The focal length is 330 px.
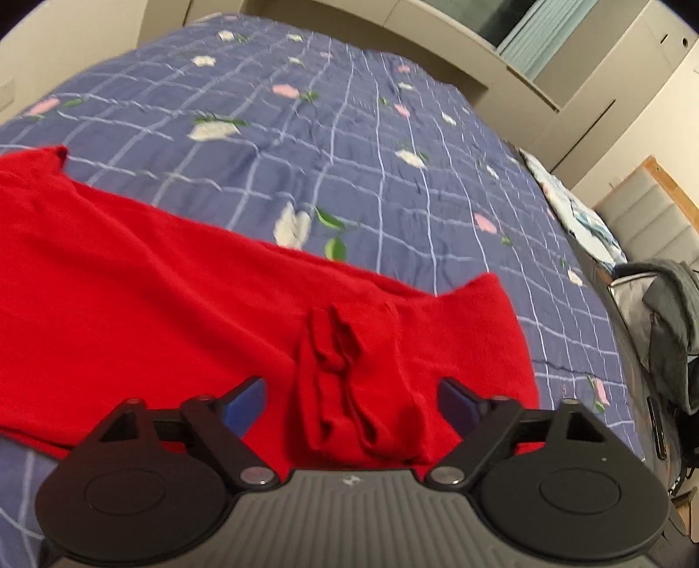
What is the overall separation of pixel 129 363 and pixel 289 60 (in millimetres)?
654

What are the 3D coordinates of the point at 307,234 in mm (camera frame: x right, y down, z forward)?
(-35, -52, 243)

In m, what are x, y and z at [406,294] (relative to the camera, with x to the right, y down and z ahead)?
(0.042, -0.007, 0.250)

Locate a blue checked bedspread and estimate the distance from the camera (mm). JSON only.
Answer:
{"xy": [350, 144], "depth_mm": 382}

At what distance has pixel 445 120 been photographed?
683 millimetres

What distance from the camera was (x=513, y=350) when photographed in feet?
0.699

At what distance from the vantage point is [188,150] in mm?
244

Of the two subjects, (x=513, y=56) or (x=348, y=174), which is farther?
(x=513, y=56)

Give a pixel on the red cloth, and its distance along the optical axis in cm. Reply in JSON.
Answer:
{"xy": [337, 372], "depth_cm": 16.8}

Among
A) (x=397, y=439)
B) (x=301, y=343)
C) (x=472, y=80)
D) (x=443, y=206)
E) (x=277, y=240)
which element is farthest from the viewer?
(x=472, y=80)

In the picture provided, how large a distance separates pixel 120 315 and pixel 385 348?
14.6cm

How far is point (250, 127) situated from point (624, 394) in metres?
0.648

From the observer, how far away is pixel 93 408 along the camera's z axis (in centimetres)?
10.8

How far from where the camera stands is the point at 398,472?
0.202 ft

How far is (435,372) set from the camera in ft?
0.647

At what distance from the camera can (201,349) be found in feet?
0.499

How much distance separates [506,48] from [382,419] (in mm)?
2337

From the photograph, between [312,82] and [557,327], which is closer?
[557,327]

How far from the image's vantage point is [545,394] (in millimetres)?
265

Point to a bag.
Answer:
[669, 332]
